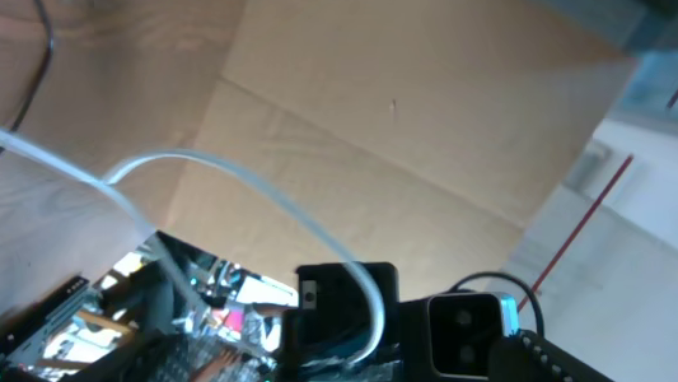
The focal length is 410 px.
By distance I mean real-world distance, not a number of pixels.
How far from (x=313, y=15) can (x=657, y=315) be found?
2.575 metres

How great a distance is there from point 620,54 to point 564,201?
241.0cm

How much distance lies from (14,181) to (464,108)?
0.769 meters

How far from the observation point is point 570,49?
822 mm

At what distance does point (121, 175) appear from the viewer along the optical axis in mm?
643

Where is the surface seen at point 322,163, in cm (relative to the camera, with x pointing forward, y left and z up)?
(94.2, 3.8, 6.1)

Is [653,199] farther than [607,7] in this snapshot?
Yes

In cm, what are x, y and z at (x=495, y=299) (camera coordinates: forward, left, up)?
(20.9, -8.0, -5.6)

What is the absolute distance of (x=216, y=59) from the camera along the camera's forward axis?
833mm

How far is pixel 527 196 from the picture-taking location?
92.4 centimetres

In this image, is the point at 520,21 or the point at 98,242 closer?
the point at 98,242

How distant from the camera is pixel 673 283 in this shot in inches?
89.55

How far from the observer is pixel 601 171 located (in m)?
2.996

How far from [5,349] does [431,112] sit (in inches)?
31.87

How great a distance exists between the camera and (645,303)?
2.395 meters

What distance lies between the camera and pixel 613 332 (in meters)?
2.531

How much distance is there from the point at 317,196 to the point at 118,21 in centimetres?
58.0

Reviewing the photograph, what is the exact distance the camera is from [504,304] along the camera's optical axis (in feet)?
0.681

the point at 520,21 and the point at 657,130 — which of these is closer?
the point at 520,21

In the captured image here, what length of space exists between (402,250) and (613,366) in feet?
7.420

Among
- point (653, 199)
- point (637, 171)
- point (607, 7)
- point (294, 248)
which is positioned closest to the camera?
point (607, 7)

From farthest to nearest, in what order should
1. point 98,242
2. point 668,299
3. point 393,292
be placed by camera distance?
1. point 668,299
2. point 98,242
3. point 393,292

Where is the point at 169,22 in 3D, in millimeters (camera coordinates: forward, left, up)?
(578, 234, 233)
